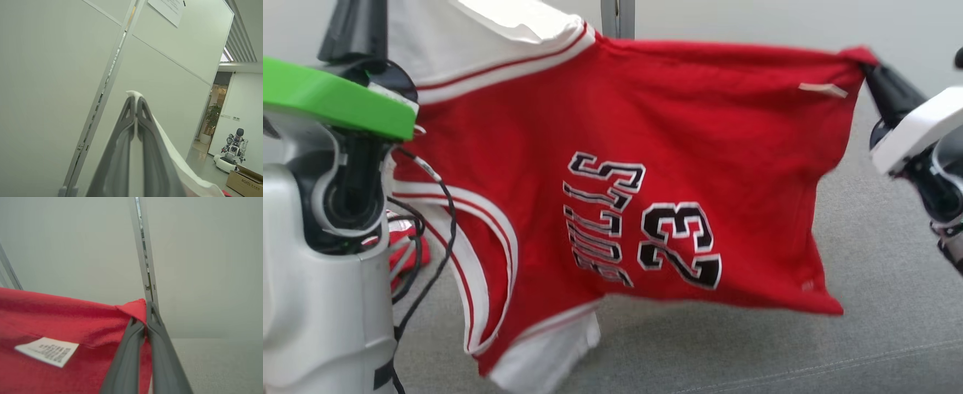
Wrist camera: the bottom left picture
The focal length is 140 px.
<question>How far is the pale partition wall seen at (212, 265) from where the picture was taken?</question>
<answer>around 655 mm</answer>
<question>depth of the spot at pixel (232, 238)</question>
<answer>around 584 mm</answer>
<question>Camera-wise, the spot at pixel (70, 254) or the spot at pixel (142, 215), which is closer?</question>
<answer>the spot at pixel (142, 215)</answer>
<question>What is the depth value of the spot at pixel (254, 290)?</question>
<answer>around 640 mm</answer>
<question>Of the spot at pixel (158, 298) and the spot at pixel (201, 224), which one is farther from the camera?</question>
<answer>the spot at pixel (158, 298)</answer>
